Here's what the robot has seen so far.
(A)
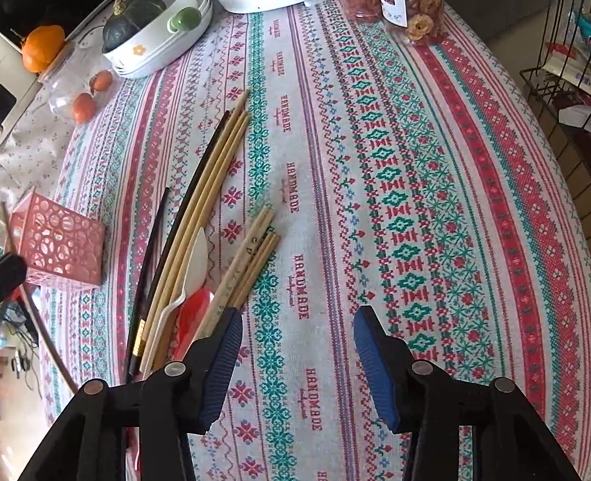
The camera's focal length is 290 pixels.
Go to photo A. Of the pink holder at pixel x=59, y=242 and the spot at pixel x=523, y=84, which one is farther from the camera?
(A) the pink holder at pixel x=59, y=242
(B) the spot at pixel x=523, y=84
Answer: B
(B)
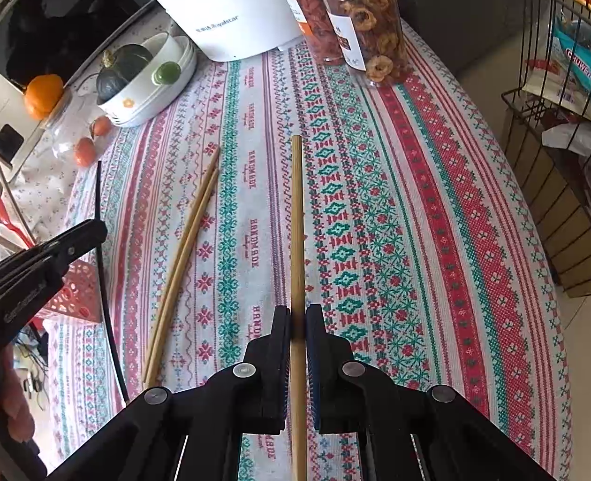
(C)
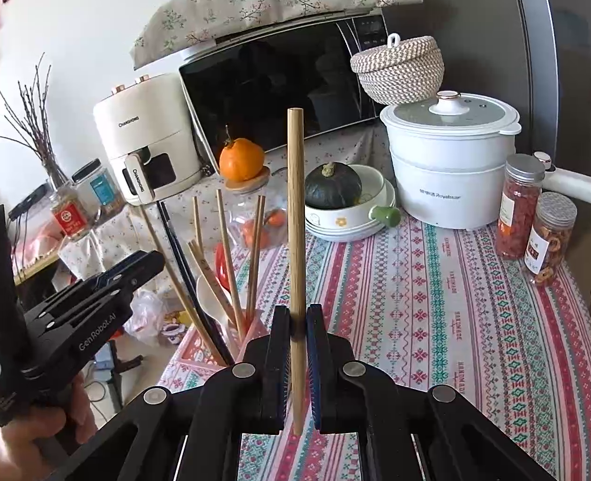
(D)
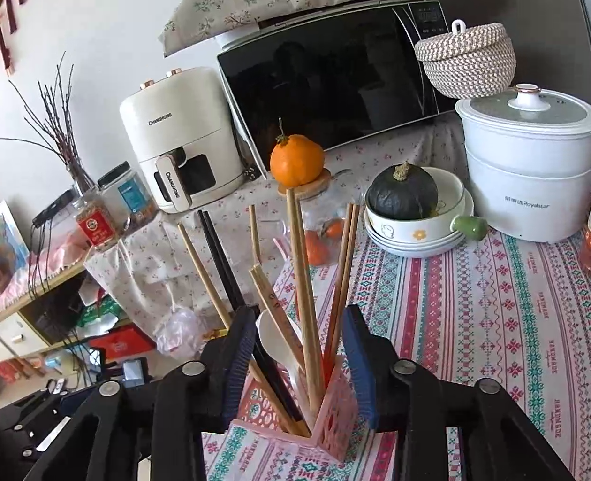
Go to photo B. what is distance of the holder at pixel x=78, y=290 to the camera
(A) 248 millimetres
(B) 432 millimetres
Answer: A
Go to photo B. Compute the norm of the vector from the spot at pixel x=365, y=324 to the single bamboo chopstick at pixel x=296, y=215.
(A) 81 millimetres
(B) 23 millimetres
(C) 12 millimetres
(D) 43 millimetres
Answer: A
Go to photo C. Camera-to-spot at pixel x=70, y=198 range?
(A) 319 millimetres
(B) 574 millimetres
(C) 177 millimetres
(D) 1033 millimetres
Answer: B
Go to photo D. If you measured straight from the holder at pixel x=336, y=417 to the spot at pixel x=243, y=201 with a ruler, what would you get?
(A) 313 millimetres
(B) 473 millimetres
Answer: B
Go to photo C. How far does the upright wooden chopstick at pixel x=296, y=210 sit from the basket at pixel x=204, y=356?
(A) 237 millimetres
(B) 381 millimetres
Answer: A
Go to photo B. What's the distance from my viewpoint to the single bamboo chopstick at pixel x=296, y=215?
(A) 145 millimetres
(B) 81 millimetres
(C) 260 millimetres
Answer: A
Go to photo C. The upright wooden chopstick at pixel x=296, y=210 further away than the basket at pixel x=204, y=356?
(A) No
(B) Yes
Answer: A
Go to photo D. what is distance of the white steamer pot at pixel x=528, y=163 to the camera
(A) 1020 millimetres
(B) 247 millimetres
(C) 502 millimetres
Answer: B
